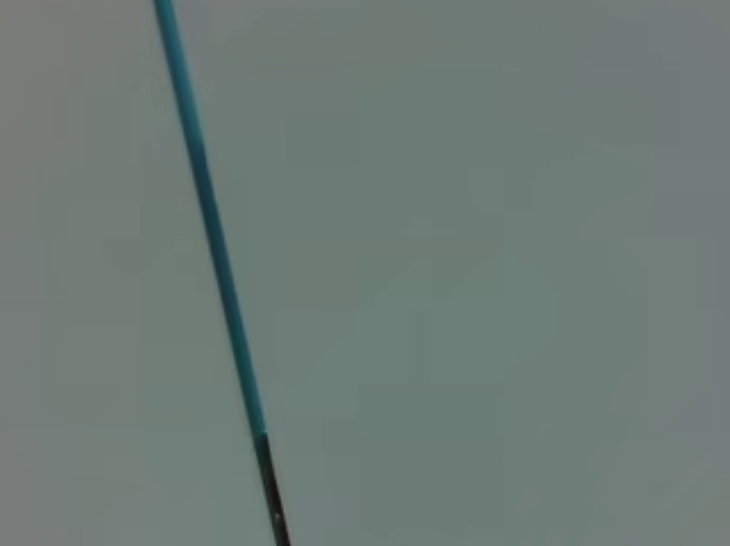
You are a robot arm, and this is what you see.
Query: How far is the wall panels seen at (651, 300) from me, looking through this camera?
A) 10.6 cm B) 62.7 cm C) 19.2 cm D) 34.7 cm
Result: D) 34.7 cm
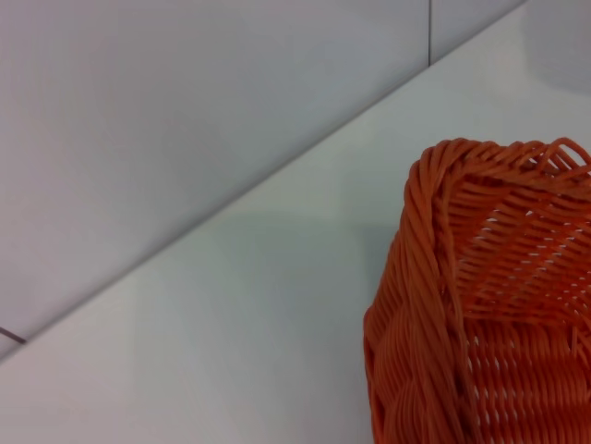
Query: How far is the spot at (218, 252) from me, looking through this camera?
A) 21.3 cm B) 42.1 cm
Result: B) 42.1 cm
